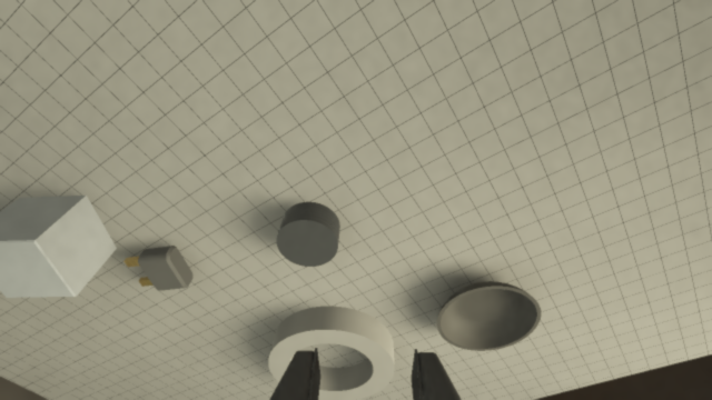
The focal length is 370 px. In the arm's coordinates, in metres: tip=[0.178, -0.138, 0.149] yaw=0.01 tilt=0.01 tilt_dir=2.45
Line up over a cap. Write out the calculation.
Cap: at (308, 235)
Spot straight below the gripper: (368, 159)
Offset right in the image ≈ -0.039 m
Offset up in the image ≈ -0.047 m
Image right, in the arm's axes = (cos(yaw), sin(yaw)) = (cos(0.01), sin(0.01)) = (1.000, 0.010)
Image up, in the arm's axes = (-sin(yaw), cos(yaw)) = (-0.010, 1.000)
Move = offset right * image right + offset up * image up = -0.039 * (1.000, 0.010) + (-0.047) * (-0.010, 1.000) = (-0.039, -0.047) m
Goal = tip + move = (0.178, -0.138) + (-0.039, -0.047) = (0.139, -0.185) m
Distance to move = sqrt((-0.039)^2 + (-0.047)^2) = 0.061 m
Lined up before moving (within 0.02 m)? 0.061 >= 0.02, so no
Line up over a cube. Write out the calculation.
Cube: at (50, 246)
Spot straight below the gripper: (368, 159)
Offset right in the image ≈ -0.198 m
Offset up in the image ≈ -0.039 m
Image right, in the arm's axes = (cos(yaw), sin(yaw)) = (cos(0.01), sin(0.01)) = (1.000, 0.010)
Image up, in the arm's axes = (-sin(yaw), cos(yaw)) = (-0.010, 1.000)
Move = offset right * image right + offset up * image up = -0.198 * (1.000, 0.010) + (-0.039) * (-0.010, 1.000) = (-0.198, -0.041) m
Goal = tip + move = (0.178, -0.138) + (-0.198, -0.041) = (-0.020, -0.179) m
Distance to move = sqrt((-0.198)^2 + (-0.041)^2) = 0.202 m
Lined up before moving (within 0.02 m)? 0.202 >= 0.02, so no
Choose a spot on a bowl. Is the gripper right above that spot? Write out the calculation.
Bowl: at (487, 317)
Spot straight below the gripper: (368, 159)
Offset right in the image ≈ 0.104 m
Offset up in the image ≈ -0.150 m
Image right, in the arm's axes = (cos(yaw), sin(yaw)) = (cos(0.01), sin(0.01)) = (1.000, 0.010)
Image up, in the arm's axes = (-sin(yaw), cos(yaw)) = (-0.010, 1.000)
Move = offset right * image right + offset up * image up = 0.104 * (1.000, 0.010) + (-0.150) * (-0.010, 1.000) = (0.105, -0.149) m
Goal = tip + move = (0.178, -0.138) + (0.105, -0.149) = (0.283, -0.287) m
Distance to move = sqrt(0.105^2 + (-0.149)^2) = 0.182 m
Lined up (within 0.02 m)? 0.182 >= 0.02, so no
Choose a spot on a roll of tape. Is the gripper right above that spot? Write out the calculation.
Roll of tape: at (343, 332)
Spot straight below the gripper: (368, 159)
Offset right in the image ≈ -0.019 m
Offset up in the image ≈ -0.148 m
Image right, in the arm's axes = (cos(yaw), sin(yaw)) = (cos(0.01), sin(0.01)) = (1.000, 0.010)
Image up, in the arm's axes = (-sin(yaw), cos(yaw)) = (-0.010, 1.000)
Move = offset right * image right + offset up * image up = -0.019 * (1.000, 0.010) + (-0.148) * (-0.010, 1.000) = (-0.018, -0.148) m
Goal = tip + move = (0.178, -0.138) + (-0.018, -0.148) = (0.160, -0.286) m
Distance to move = sqrt((-0.018)^2 + (-0.148)^2) = 0.149 m
Lined up (within 0.02 m)? 0.149 >= 0.02, so no
